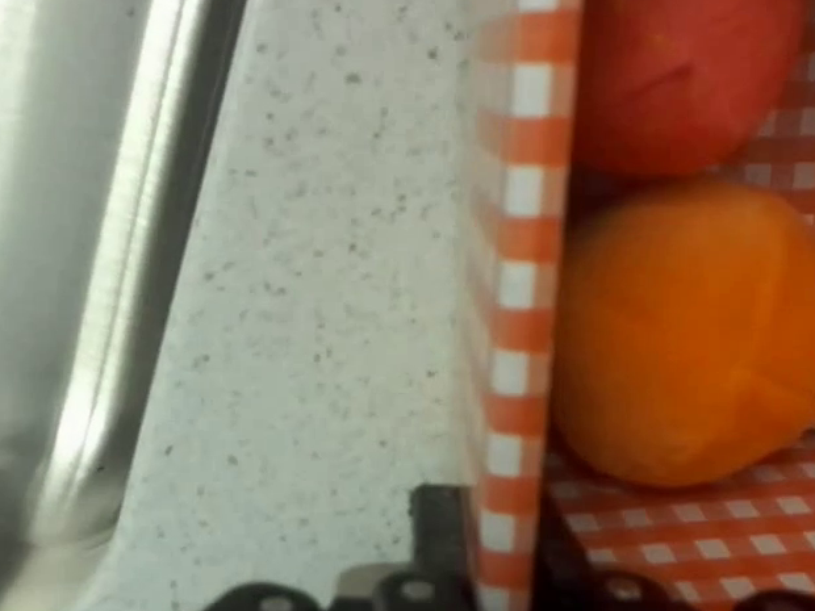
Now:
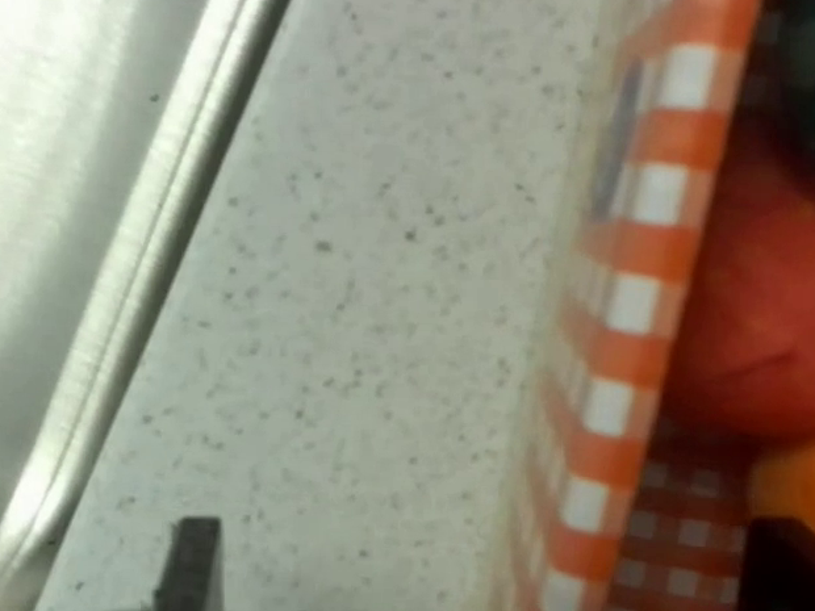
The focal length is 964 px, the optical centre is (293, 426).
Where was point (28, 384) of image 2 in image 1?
[54, 318]
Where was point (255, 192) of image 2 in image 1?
[284, 41]
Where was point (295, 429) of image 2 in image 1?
[352, 268]
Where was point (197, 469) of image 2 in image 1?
[266, 322]
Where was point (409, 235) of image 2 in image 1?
[434, 62]
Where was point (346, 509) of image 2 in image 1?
[410, 338]
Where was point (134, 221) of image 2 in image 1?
[134, 138]
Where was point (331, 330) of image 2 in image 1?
[373, 166]
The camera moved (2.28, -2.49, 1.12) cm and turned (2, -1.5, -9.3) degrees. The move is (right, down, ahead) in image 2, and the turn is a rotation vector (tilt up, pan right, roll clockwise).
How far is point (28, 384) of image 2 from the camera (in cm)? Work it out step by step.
In image 1: (54, 318)
Lens distortion: small
Without the rotation = (54, 318) rotated by (-2, 1.5, 9.3) degrees = (99, 318)
Parallax in x = 99 - 28 = 71 px
Pixels from centre = 99 - 293 = -194 px
Depth = (focal length × move right - pixels from centre × move ahead) / parallax = (964 × 2.28 - (-194) × 1.12) / 71 = (2197.92 - (-217.28)) / 71 = 2415.2 / 71 = 34.0 cm
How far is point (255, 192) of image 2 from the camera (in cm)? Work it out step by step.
In image 1: (284, 41)
Lens distortion: small
Without the rotation = (284, 41) rotated by (-2, 1.5, 9.3) degrees = (368, 85)
Parallax in x = 368 - 255 = 113 px
Pixels from centre = 368 - 293 = 75 px
Depth = (focal length × move right - pixels from centre × move ahead) / parallax = (964 × 2.28 - 75 × 1.12) / 113 = (2197.92 - 84) / 113 = 2113.92 / 113 = 18.7 cm
